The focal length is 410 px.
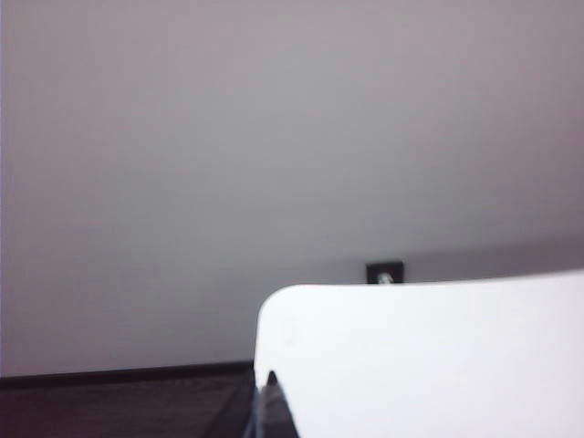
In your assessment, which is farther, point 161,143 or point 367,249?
point 367,249

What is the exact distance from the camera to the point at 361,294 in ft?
1.671

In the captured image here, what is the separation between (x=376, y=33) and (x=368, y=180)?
26.3 cm

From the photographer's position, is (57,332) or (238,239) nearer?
(238,239)

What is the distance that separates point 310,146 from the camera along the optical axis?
763 mm

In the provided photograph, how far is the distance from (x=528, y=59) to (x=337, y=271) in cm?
54.9

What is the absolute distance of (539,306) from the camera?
46.0 cm

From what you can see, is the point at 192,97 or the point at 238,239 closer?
the point at 192,97

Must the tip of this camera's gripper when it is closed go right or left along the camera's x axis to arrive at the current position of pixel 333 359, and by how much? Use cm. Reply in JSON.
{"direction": "right", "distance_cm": 4.5}

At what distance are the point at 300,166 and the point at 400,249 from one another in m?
0.301

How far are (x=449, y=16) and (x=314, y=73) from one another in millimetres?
223

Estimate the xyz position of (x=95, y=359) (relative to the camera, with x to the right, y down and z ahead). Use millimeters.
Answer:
(-564, 386, 1149)

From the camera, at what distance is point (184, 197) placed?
0.831 m

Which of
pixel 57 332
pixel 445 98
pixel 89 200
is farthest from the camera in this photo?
pixel 57 332

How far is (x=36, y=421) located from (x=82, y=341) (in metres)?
0.319

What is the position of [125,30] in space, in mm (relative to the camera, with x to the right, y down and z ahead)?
(-276, -300, 660)

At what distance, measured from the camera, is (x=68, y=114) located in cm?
73.6

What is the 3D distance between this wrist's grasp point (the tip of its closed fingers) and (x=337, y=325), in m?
0.394

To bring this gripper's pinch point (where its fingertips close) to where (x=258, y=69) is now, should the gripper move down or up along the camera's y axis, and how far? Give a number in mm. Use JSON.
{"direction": "up", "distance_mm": 288}

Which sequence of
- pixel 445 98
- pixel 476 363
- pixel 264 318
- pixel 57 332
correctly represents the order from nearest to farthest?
pixel 476 363, pixel 264 318, pixel 445 98, pixel 57 332

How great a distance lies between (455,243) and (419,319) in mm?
479

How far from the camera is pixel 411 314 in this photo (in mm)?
475

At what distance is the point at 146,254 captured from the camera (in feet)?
3.012

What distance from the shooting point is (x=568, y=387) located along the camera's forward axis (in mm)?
383

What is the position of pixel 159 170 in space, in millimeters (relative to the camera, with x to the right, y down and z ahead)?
(-269, -96, 796)

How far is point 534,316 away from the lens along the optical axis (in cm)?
45.1

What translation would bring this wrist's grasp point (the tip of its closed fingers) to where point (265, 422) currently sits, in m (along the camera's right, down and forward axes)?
(0.003, 0.001, -0.015)
